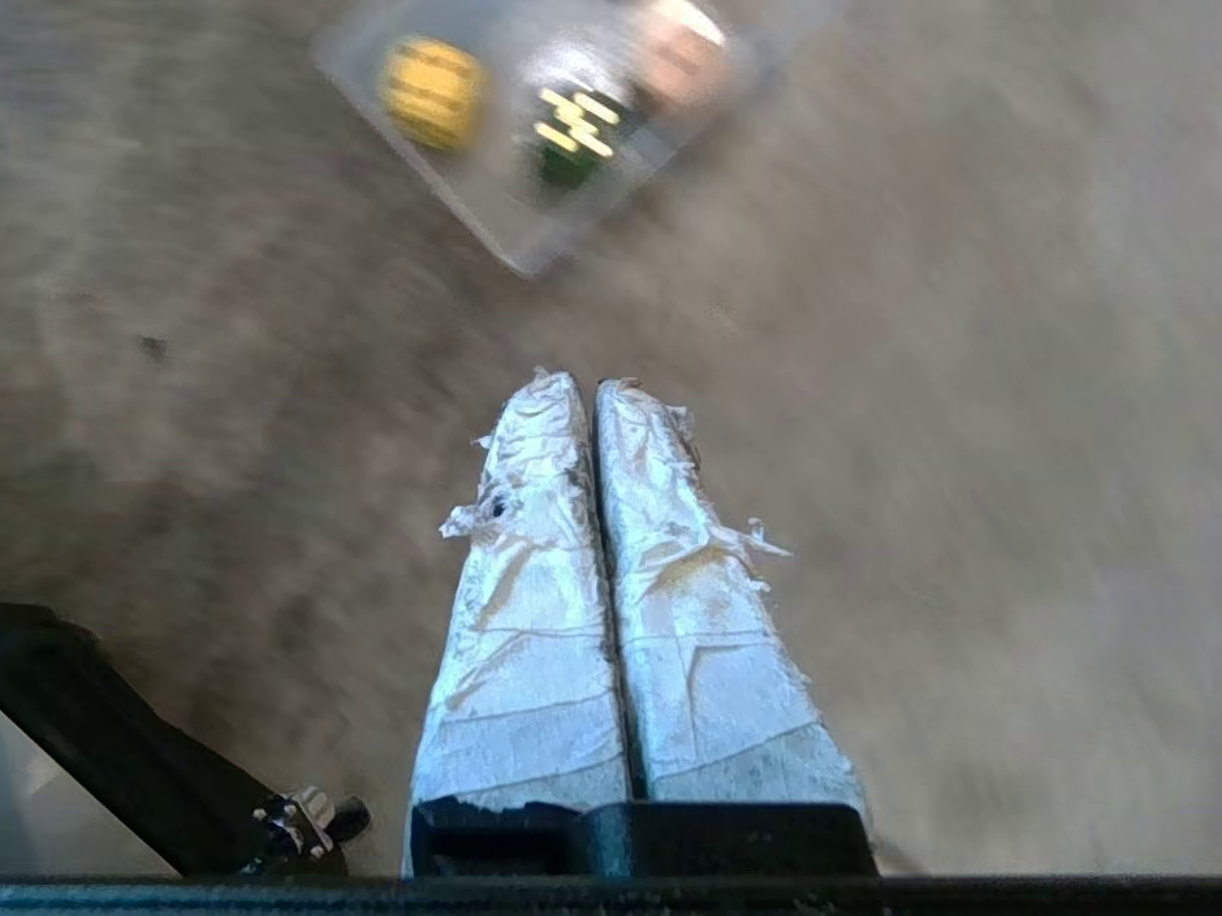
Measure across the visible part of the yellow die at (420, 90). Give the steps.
Physical size ≈ 6.0 cm
Edges: (383, 83), (476, 102)
Size in pixels = sqrt((476 - 383)^2 + (102 - 83)^2) = 95 px
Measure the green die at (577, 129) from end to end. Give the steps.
Physical size ≈ 6.1 cm
Edges: (567, 187), (585, 90)
Size in pixels = sqrt((585 - 567)^2 + (187 - 90)^2) = 99 px
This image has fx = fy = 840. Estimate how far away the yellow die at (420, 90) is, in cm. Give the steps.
Distance from the camera = focal length * physical size / size in pixels = 840 * 6.0 / 95 = 53.1 cm
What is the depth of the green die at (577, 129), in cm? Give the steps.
Distance from the camera = focal length * physical size / size in pixels = 840 * 6.1 / 99 = 51.8 cm
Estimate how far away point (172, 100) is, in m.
0.581
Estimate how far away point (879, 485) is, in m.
0.585
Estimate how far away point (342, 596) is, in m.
0.577
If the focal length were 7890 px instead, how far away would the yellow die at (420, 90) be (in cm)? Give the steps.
Distance from the camera = focal length * physical size / size in pixels = 7890 * 6.0 / 95 = 498.3 cm
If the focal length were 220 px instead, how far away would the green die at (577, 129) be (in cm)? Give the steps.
Distance from the camera = focal length * physical size / size in pixels = 220 * 6.1 / 99 = 13.6 cm
